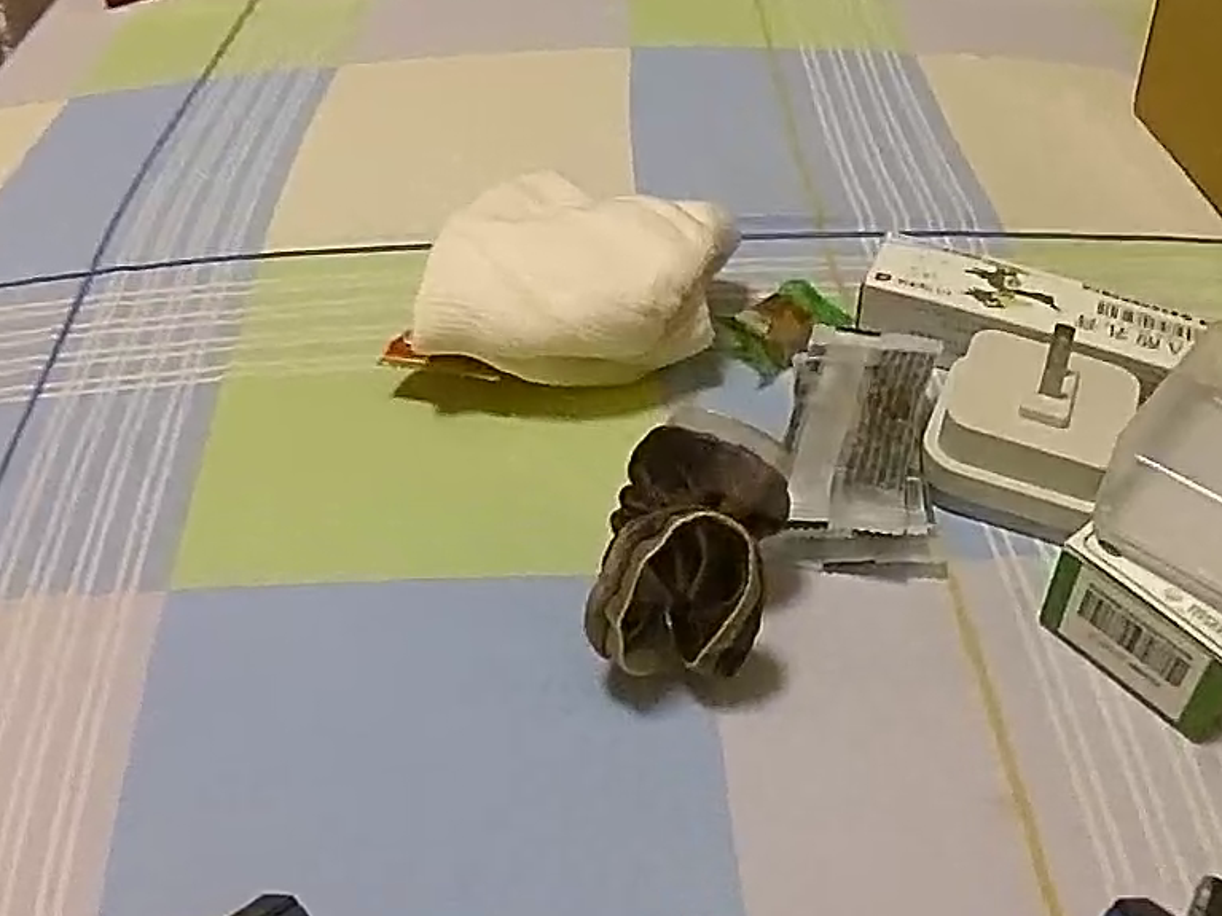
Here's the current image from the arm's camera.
What's the actual width across the dark scrunchie? Round it.
Answer: 4 cm.
From this vantage point, how far off is the dark scrunchie? Round it.
Answer: 27 cm.
Estimate the physical length of the dark scrunchie from the picture. Round it.
Answer: 6 cm.
Please determine how far apart the green carton @ column 1155, row 630 and the dark scrunchie @ column 685, row 582 are. Round it.
Answer: 12 cm.
